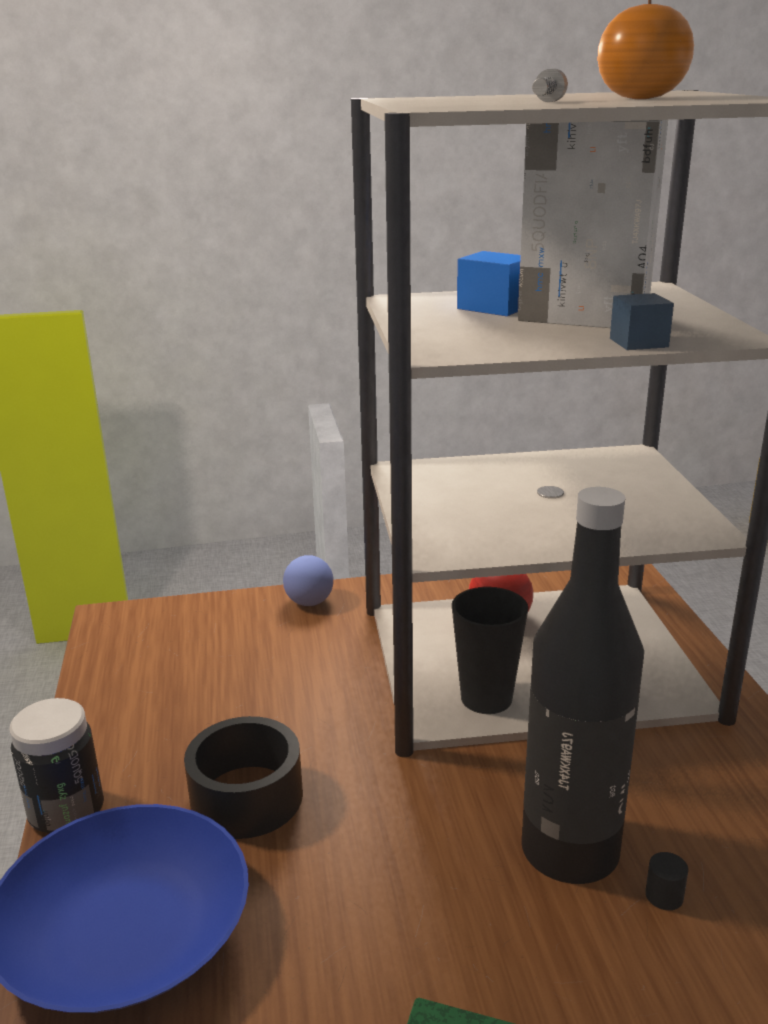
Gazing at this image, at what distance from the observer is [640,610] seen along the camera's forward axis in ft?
3.410

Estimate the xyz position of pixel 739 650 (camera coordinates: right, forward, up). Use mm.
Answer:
(313, 838, -122)

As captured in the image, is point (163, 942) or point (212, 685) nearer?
point (163, 942)

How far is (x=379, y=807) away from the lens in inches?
30.99

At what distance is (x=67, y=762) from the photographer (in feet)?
2.418

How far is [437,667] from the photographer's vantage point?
3.117 feet

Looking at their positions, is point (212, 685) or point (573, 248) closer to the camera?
point (573, 248)

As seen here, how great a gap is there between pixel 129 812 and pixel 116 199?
2.358 metres

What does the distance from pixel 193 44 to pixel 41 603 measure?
159.3 centimetres

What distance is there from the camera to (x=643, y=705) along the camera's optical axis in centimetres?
88.9

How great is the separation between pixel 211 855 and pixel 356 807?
0.129 meters

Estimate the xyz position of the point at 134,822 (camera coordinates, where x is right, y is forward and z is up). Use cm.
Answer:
(-19.4, 74.1, -24.1)

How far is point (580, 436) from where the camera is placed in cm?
338.9

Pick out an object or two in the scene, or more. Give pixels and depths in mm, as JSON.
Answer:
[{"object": "ball", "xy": [308, 580], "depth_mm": 1044}, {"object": "bolt", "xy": [550, 85], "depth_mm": 691}]

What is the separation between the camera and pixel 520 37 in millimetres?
2784

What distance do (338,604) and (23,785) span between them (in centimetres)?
41.9

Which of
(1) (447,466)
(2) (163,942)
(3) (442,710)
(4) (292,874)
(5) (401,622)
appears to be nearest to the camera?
(2) (163,942)

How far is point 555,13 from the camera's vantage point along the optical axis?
2777 millimetres
